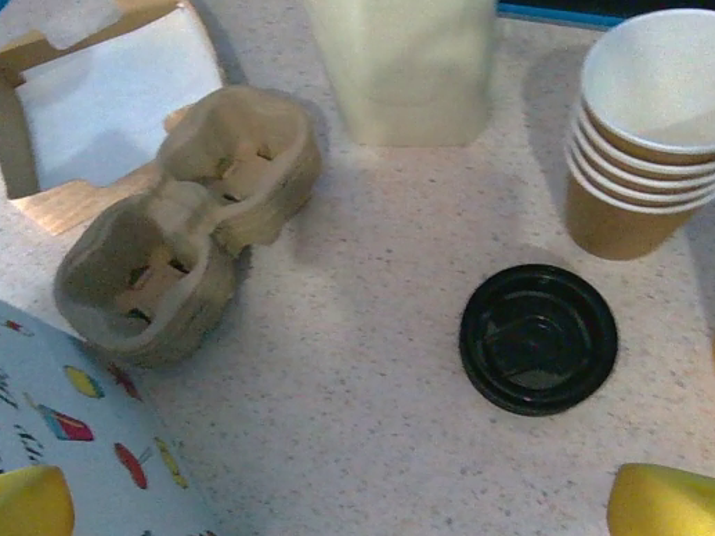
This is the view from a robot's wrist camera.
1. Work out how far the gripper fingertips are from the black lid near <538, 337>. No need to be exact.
Approximately 0.27 metres.
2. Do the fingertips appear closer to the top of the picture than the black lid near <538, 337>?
No.
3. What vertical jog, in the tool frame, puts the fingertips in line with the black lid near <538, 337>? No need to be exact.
0.10 metres down.
